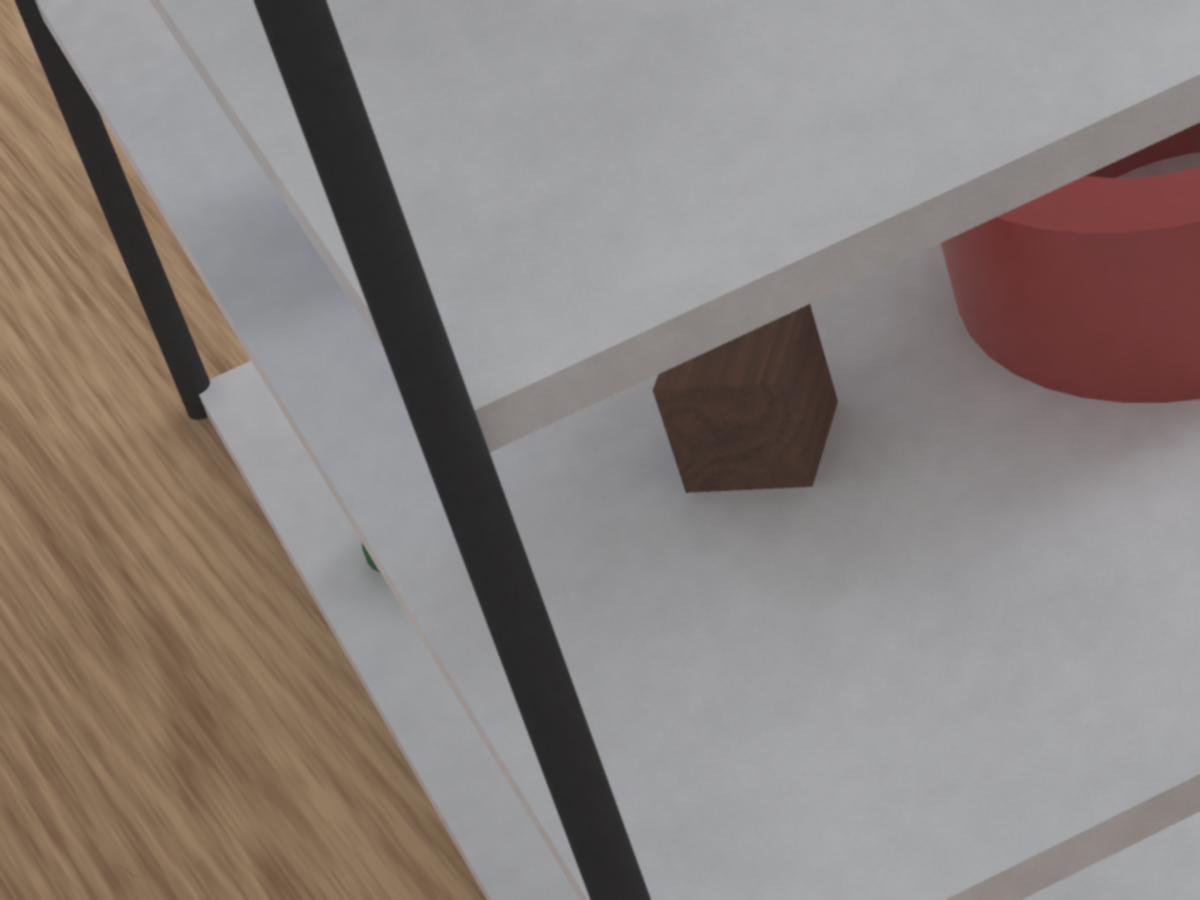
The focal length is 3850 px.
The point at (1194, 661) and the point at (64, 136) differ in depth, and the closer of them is the point at (1194, 661).
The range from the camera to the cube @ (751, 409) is 86.2 centimetres.
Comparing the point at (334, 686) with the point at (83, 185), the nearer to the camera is the point at (334, 686).
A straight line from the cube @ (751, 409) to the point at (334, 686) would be 29.9 centimetres long.
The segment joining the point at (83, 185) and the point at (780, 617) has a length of 60.4 centimetres.
